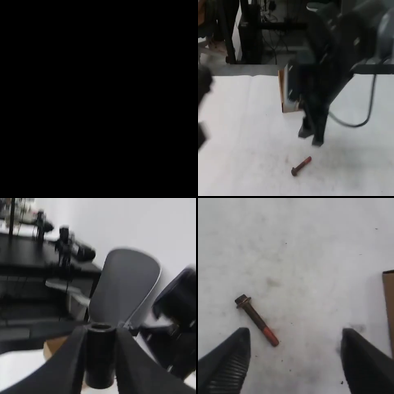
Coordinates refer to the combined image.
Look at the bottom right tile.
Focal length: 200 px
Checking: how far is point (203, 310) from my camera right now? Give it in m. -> Depth: 0.242 m.
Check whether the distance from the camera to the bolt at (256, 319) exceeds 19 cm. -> Yes
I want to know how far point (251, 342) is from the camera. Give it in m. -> It's 0.253 m away.
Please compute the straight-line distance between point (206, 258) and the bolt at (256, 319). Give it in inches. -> Just about 3.8 in.
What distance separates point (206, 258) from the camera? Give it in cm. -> Point (206, 258) sits about 24.2 cm away.
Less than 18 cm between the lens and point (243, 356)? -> Yes
